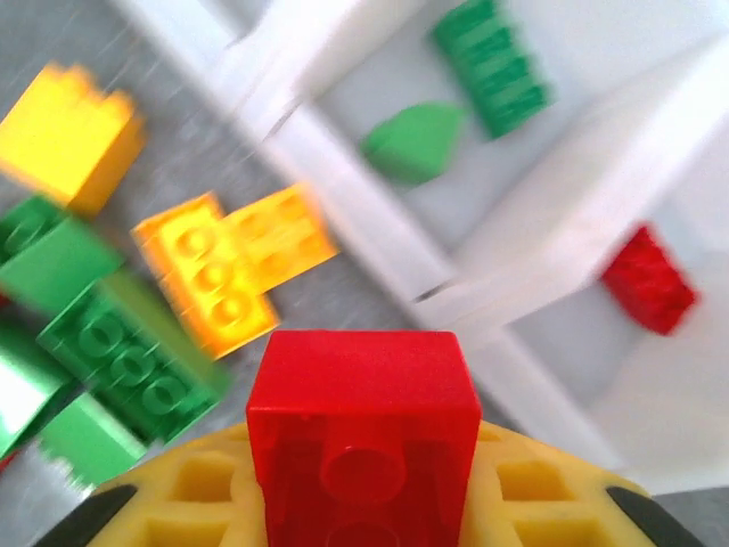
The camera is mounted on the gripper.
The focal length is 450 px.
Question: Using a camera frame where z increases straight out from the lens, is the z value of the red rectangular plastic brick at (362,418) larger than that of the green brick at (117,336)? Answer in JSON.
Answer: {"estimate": "no"}

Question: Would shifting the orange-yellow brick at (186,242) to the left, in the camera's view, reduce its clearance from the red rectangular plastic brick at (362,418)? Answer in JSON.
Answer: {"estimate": "no"}

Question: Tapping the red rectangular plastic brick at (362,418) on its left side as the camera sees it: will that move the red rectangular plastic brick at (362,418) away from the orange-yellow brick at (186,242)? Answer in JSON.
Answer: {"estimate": "yes"}

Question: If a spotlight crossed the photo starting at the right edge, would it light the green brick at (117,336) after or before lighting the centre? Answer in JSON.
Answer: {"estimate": "after"}

